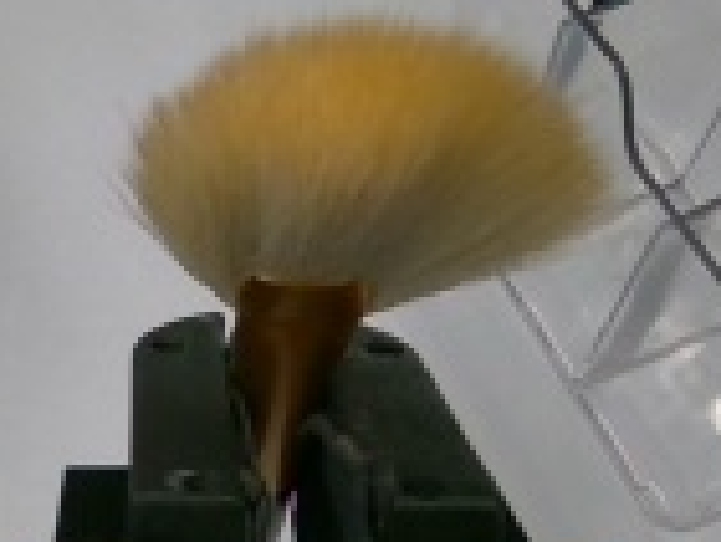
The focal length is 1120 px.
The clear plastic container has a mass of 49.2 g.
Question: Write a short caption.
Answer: A fan brush held upright in a gripper's dark jaws.

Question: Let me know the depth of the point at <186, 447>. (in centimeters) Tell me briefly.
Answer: From the lens, the point at <186, 447> is about 8.6 cm away.

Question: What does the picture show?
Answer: A dark gripper holds a fan-shaped brush with yellowish bristles, with a clear plastic container behind it on a pale surface.

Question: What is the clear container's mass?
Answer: The clear container's mass is 49.2 g.

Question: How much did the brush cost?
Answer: The photo doesn't show what the brush cost.

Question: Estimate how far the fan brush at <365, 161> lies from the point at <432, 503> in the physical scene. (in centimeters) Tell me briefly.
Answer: As the crow flies, the point at <432, 503> to the fan brush at <365, 161> is 3.2 cm.

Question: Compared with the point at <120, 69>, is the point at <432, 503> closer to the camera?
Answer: yes

